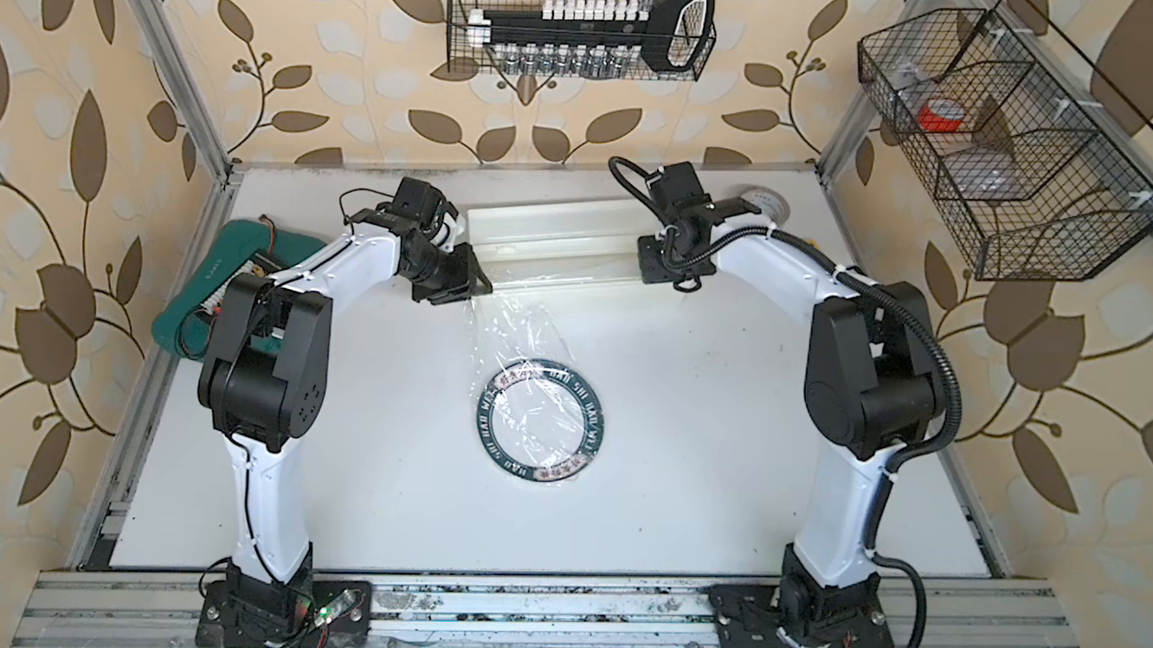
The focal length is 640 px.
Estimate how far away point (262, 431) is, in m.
0.547
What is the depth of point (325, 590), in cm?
76.3
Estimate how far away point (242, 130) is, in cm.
120.7
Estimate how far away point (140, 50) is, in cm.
101.2
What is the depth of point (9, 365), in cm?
74.6
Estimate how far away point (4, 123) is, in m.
0.723
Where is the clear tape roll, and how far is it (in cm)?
(769, 204), 113.8 cm
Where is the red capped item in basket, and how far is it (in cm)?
(936, 114), 82.2 cm
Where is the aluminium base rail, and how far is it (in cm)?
(62, 616), 77.0 cm
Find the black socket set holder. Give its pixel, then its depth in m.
(668, 29), 0.855 m
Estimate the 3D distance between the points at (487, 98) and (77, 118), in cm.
62.9
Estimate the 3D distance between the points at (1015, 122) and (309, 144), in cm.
109.2
